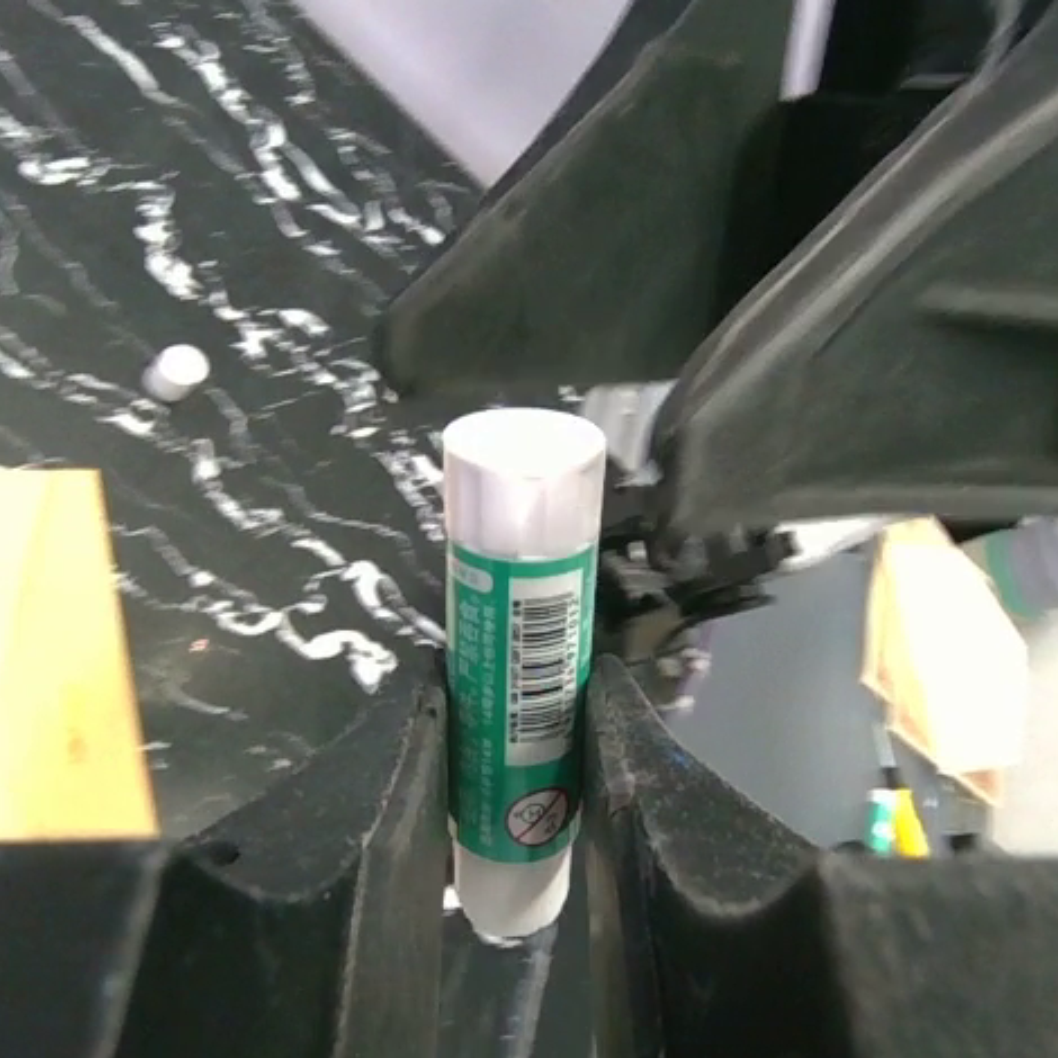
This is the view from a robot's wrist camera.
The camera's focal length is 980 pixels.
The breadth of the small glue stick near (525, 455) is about 1.8 cm.
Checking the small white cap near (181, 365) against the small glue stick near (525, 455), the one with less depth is the small glue stick.
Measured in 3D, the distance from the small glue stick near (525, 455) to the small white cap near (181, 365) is 39.2 cm.
